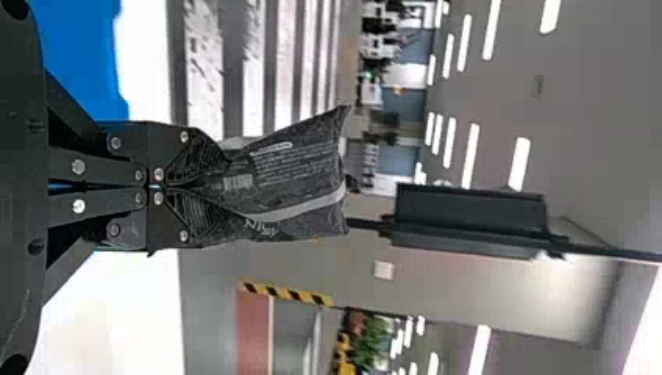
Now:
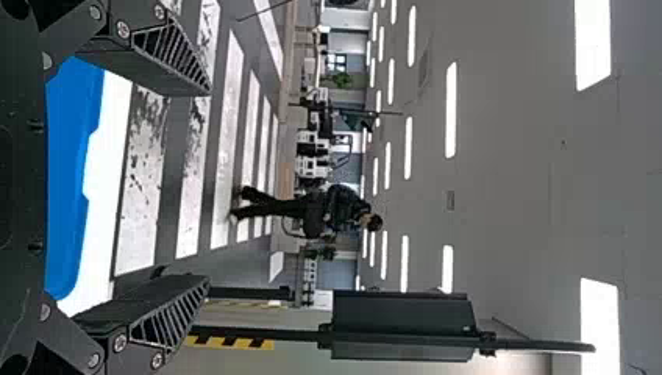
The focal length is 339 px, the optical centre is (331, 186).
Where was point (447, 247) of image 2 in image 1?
[522, 140]
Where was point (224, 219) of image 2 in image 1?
[286, 104]
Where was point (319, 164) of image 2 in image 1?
[385, 43]
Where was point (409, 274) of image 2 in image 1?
[476, 164]
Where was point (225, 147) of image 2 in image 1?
[285, 25]
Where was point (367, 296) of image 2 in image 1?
[434, 191]
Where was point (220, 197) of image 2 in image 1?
[282, 81]
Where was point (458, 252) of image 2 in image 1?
[535, 144]
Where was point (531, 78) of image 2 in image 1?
out of view
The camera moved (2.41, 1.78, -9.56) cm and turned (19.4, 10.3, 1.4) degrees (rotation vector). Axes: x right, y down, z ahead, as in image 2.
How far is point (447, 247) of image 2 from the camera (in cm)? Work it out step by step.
Match in image 1: (522, 140)
Lens distortion: small
Without the rotation = (522, 140) rotated by (-19.4, -10.3, -1.4) degrees = (450, 252)
Shift in y = 252 - 247 = 5 px, too small to triangulate
Estimated depth ≈ 446.5 cm
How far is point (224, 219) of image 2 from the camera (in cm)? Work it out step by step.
Match in image 1: (286, 104)
Lens distortion: small
Without the rotation = (286, 104) rotated by (-19.4, -10.3, -1.4) degrees = (222, 222)
Shift in y = 222 - 219 = 3 px, too small to triangulate
Estimated depth ≈ 363.4 cm
